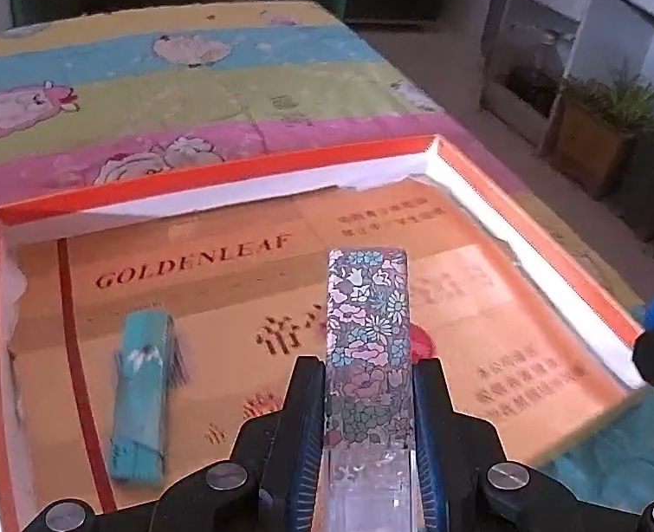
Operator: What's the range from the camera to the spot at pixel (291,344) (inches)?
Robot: 9.9in
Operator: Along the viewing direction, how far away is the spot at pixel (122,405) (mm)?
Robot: 206mm
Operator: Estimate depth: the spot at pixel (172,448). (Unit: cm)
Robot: 20.7cm
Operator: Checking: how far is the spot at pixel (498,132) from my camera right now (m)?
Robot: 1.603m
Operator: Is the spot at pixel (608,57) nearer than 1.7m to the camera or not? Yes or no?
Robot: yes
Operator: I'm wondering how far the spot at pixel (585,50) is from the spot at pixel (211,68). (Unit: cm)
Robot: 122.4cm
